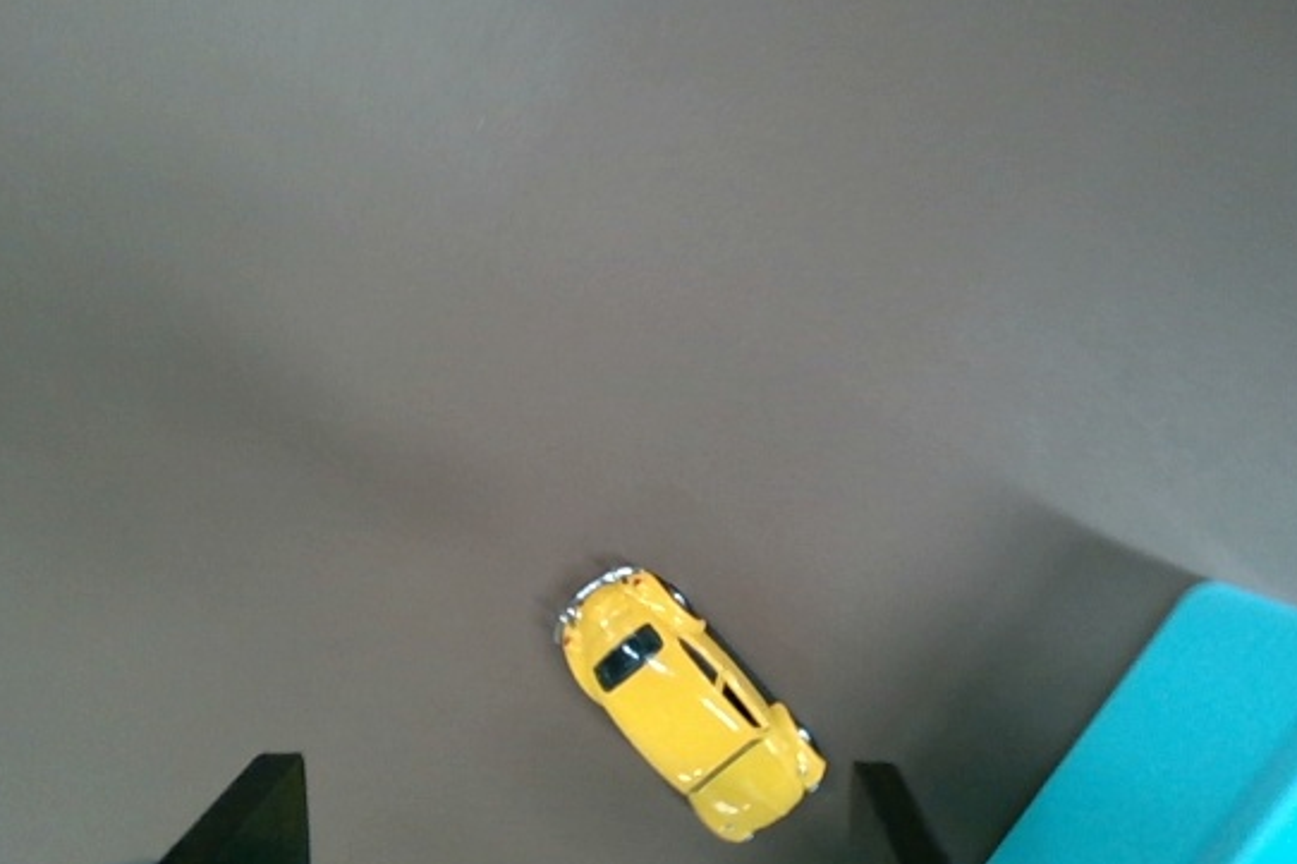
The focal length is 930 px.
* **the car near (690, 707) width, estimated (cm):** 4.5
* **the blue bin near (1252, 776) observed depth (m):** 0.236
